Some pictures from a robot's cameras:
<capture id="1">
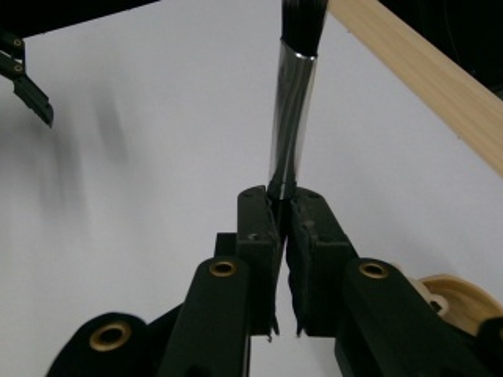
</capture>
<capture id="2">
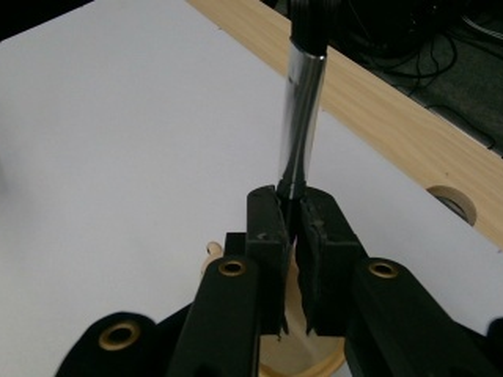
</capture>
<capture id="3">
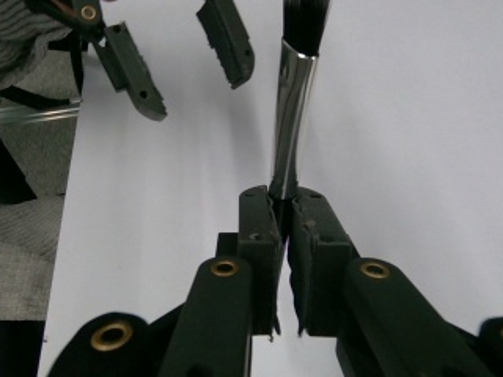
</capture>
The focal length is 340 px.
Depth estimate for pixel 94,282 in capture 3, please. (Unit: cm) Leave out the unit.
22.2
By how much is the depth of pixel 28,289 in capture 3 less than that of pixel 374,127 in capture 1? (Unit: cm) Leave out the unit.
5.7
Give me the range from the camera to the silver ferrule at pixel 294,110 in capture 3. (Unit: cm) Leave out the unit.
8.3
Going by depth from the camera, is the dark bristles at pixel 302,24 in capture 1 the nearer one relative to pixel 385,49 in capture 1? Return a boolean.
true
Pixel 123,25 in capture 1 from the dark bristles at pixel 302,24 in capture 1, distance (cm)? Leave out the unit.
48.2
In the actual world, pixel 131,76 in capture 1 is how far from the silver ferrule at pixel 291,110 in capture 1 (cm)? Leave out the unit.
38.8
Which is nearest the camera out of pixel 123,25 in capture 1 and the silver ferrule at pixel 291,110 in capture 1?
silver ferrule at pixel 291,110 in capture 1
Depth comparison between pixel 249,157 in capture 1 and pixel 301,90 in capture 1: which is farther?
pixel 249,157 in capture 1
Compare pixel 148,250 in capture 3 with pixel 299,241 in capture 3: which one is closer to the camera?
pixel 299,241 in capture 3
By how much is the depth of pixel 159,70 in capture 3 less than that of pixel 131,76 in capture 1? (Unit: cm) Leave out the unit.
9.4
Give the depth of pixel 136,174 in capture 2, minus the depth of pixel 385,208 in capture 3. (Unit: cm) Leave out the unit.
10.1
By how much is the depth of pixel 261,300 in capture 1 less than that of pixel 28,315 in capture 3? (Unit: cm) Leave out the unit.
20.0
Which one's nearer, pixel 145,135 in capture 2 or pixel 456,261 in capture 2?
pixel 456,261 in capture 2
